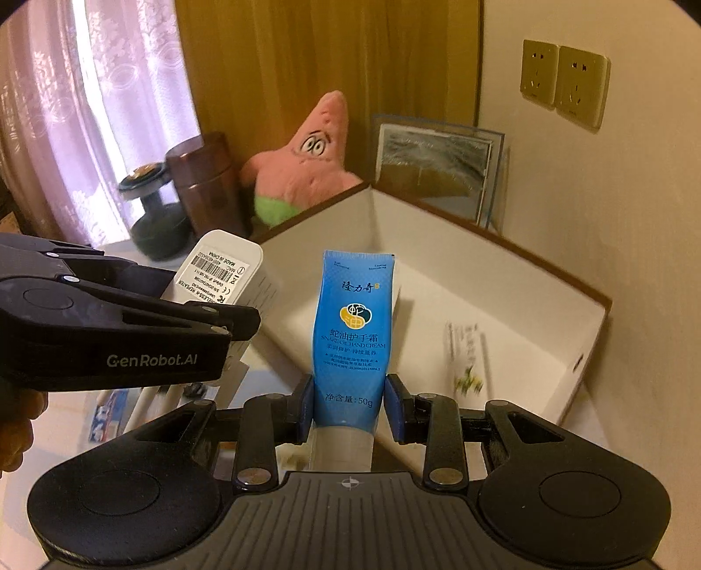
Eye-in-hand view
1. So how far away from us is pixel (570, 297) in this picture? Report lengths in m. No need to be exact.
About 0.28 meters from the camera.
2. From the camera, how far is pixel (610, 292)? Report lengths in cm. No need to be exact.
27 centimeters.
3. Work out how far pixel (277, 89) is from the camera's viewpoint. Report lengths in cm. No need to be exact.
45 centimeters, roughly.
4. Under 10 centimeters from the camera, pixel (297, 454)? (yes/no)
No.
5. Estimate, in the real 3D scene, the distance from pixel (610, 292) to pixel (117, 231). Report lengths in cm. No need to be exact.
Somewhere around 199 centimeters.
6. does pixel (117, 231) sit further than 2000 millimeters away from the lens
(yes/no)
No.
